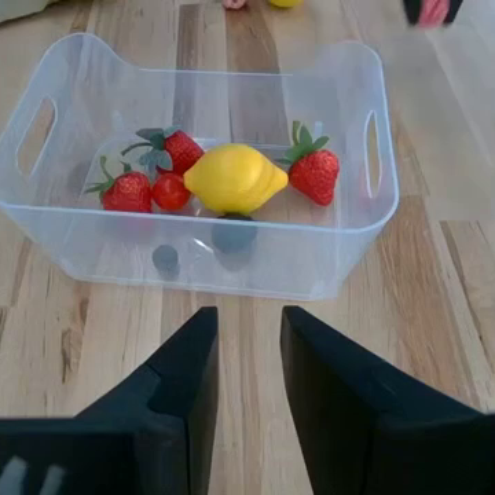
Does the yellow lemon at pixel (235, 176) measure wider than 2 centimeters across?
Yes
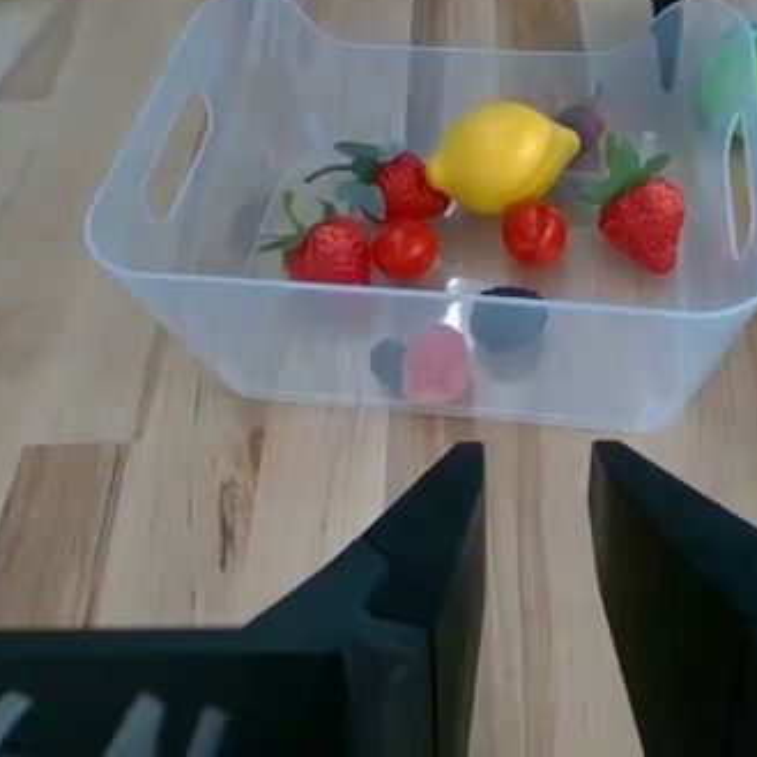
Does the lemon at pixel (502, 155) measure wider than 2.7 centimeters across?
Yes
